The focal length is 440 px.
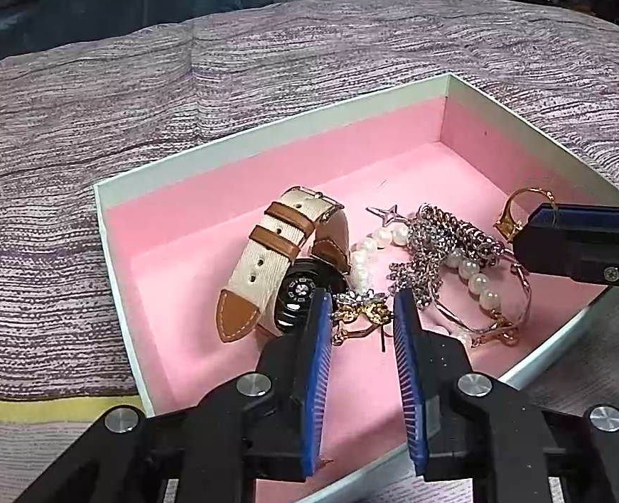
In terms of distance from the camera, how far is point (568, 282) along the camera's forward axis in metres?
0.183

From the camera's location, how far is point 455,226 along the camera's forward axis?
196 mm

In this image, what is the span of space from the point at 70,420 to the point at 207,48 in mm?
322

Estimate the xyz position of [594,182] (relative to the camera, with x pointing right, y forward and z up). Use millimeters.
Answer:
(126, 163, 27)

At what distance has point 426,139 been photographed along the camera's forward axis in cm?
24.9

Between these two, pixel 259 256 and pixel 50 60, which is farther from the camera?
pixel 50 60

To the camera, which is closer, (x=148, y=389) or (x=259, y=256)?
(x=148, y=389)

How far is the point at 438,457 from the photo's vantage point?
0.226 feet

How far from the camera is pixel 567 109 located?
0.905 feet

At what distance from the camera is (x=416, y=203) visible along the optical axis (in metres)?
0.223

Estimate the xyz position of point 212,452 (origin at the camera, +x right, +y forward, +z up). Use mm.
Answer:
(-17, 68, -35)

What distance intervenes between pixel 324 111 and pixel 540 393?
0.159 metres

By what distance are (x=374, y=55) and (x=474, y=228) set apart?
0.190 meters

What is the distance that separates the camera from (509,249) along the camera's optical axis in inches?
7.88

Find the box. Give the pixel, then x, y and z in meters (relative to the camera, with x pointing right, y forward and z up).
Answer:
(291, 121), at (-0.009, 0.197, 0.060)

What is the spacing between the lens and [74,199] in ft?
0.760

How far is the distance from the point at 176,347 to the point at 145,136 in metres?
0.155

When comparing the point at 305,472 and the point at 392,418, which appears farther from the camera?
the point at 392,418
